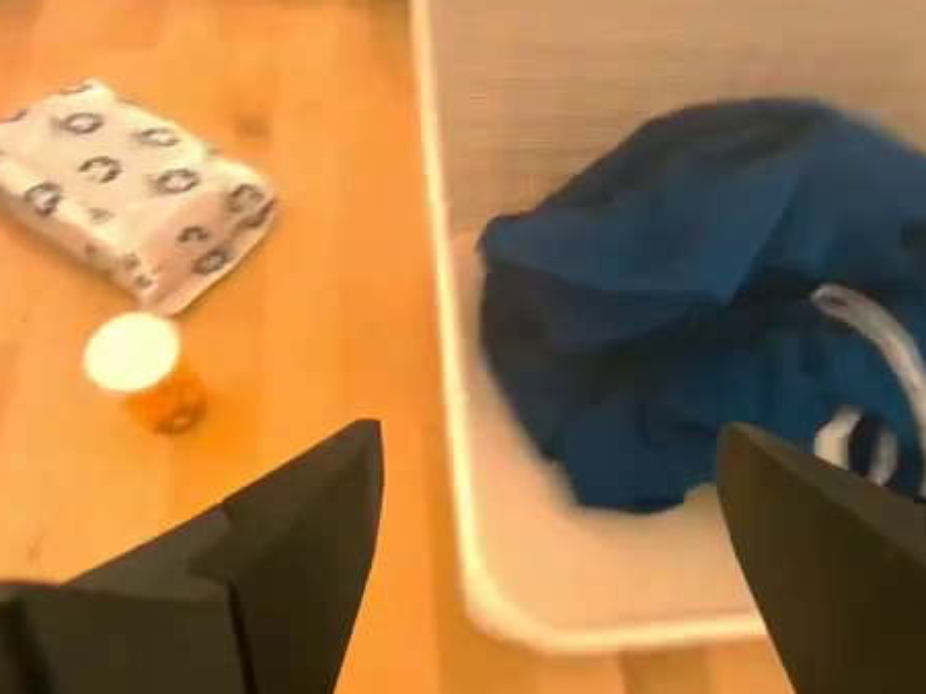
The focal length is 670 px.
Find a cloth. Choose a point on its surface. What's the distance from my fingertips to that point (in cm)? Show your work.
Where the fingertips would meet: at (547, 461), depth ≈ 10.9 cm
Cloth: at (113, 183), depth ≈ 39.2 cm
Forward = object depth − fingertip depth = 39.2 − 10.9 = 28.3 cm
Right of the fingertips ≈ -23.1 cm
Down from the fingertips ≈ -11.7 cm
Total distance = √(forward² + right² + down²) = √(28.3² + (-23.1)² + (-11.7)²) = 38.4 cm
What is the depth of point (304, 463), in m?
0.087
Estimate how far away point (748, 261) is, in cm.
27.9
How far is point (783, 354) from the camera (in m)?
0.331
